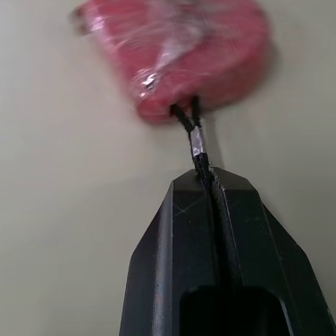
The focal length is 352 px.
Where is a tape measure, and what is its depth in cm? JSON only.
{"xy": [180, 46], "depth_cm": 11.3}
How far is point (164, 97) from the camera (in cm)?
10.5
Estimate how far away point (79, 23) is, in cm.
14.0
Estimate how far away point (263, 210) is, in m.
0.072
